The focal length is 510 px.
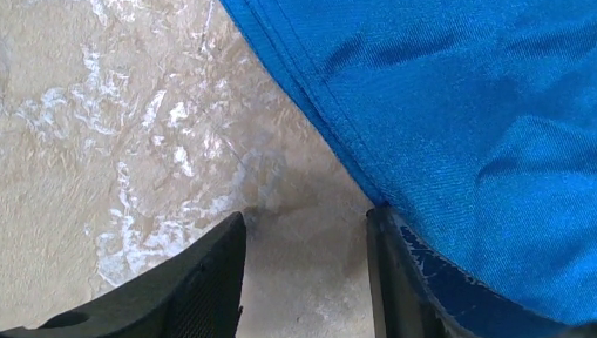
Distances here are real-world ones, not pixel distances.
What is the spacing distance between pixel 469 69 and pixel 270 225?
0.074 metres

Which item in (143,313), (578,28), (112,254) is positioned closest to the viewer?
(143,313)

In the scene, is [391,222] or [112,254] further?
[112,254]

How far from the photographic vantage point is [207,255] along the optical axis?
4.39 inches

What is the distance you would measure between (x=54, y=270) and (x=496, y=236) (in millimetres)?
135

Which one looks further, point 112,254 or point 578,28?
point 112,254

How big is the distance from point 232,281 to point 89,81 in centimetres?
7.1

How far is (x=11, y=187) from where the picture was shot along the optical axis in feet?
0.513

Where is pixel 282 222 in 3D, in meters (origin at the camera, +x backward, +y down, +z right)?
(-0.154, 0.016, -0.005)

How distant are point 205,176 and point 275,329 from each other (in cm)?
5.3

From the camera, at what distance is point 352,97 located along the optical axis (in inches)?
5.57

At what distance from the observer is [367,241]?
0.152 m

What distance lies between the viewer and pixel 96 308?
85mm

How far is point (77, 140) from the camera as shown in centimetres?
15.1

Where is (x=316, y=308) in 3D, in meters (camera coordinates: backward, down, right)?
(-0.161, 0.043, 0.006)

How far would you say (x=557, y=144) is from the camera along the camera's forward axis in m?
0.141

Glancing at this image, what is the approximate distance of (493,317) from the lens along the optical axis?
0.075m

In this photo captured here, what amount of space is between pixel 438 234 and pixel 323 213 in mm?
35

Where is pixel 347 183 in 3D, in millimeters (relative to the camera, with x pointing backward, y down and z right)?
(-150, 4, 15)

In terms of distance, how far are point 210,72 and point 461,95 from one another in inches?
2.82

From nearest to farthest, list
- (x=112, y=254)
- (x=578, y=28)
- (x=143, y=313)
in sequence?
(x=143, y=313), (x=578, y=28), (x=112, y=254)

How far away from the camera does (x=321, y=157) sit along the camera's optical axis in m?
0.148
